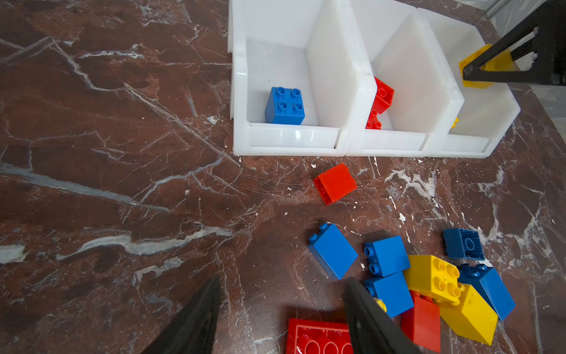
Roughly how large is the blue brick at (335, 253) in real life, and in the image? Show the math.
Real size: about 4.2 cm
Edge pixels: (319, 233), (347, 269)
Size in pixels = sqrt((347 - 319)^2 + (269 - 233)^2) = 46 px
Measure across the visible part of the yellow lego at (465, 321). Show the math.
Real size: about 4.4 cm
Edge pixels: (454, 332), (487, 303)
Size in pixels = sqrt((487 - 454)^2 + (332 - 303)^2) = 44 px
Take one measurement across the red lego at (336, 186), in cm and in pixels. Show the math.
Real size: about 3.1 cm
Edge pixels: (327, 170), (342, 196)
Size in pixels = sqrt((342 - 327)^2 + (196 - 170)^2) = 30 px
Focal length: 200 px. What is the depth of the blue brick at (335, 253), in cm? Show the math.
Distance = focal length * real size / size in pixels = 200 * 4.2 / 46 = 18.3 cm
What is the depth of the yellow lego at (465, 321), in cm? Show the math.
Distance = focal length * real size / size in pixels = 200 * 4.4 / 44 = 20.0 cm
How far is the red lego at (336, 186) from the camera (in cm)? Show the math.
Distance = focal length * real size / size in pixels = 200 * 3.1 / 30 = 20.7 cm
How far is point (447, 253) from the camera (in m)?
0.246
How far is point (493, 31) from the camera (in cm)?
52.8
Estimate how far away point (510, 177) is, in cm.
34.1
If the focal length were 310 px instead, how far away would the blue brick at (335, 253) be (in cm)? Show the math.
Distance = focal length * real size / size in pixels = 310 * 4.2 / 46 = 28.3 cm
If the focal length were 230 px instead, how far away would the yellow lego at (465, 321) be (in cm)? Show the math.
Distance = focal length * real size / size in pixels = 230 * 4.4 / 44 = 23.0 cm
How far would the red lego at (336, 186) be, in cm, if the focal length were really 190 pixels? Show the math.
Distance = focal length * real size / size in pixels = 190 * 3.1 / 30 = 19.6 cm
